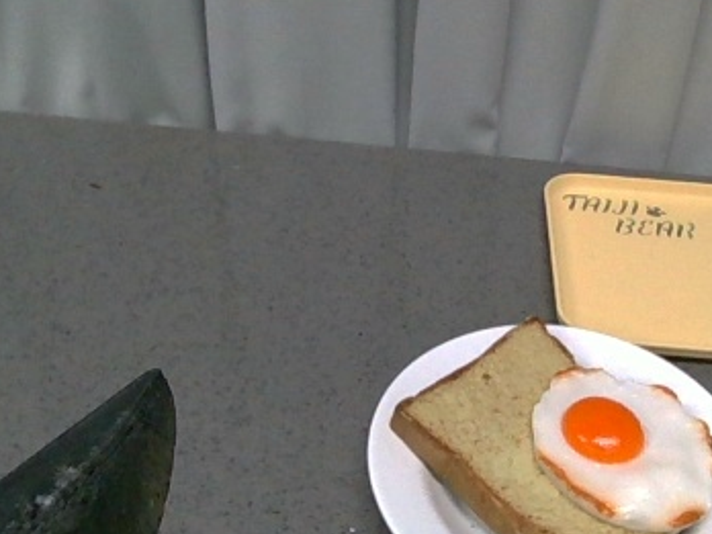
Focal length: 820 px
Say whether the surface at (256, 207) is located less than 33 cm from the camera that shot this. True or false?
false
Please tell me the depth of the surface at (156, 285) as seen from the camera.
It's roughly 59 cm from the lens.
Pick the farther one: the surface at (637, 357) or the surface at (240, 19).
The surface at (240, 19) sits farther back.
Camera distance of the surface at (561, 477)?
It's about 36 cm away.
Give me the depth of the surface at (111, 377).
Roughly 51 cm.
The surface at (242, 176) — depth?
I'd estimate 72 cm.
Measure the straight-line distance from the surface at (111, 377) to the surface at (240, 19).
Approximately 36 cm.
